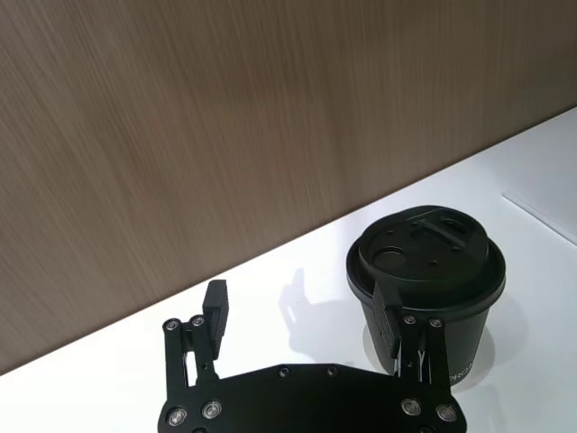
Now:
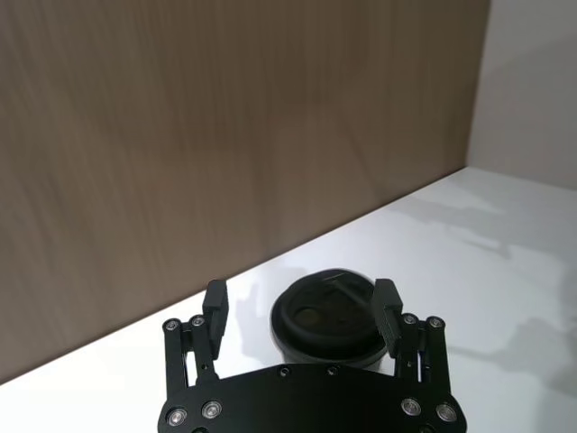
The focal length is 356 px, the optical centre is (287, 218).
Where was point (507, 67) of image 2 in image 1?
out of view
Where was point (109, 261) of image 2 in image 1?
[186, 213]
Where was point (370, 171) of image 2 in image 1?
[468, 107]
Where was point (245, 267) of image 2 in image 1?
[325, 221]
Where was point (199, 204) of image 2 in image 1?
[271, 152]
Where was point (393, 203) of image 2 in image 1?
[499, 145]
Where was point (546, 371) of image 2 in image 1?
out of view
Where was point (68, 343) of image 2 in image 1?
[156, 293]
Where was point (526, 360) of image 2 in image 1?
out of view
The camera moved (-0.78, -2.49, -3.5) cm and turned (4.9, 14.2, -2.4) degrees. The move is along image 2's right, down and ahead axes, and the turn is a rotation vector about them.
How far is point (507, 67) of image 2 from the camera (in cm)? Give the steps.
Same point in image 1: out of view, so can't triangulate
Depth: about 64.9 cm
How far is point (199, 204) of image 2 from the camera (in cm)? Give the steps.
Same point in image 1: (271, 152)
Lens distortion: small
Without the rotation = (271, 152) rotated by (-4.9, -14.2, 2.4) degrees = (183, 179)
Parallax in y = 179 - 204 = -25 px
Pixels from centre = 179 - 218 = -39 px
Depth = (focal length * move down - pixels from centre * move ahead) / parallax = (356 * (-2.49) - (-39) * (-3.5)) / (-25) = (-886.44 - 136.5) / (-25) = -1022.94 / (-25) = 40.9 cm
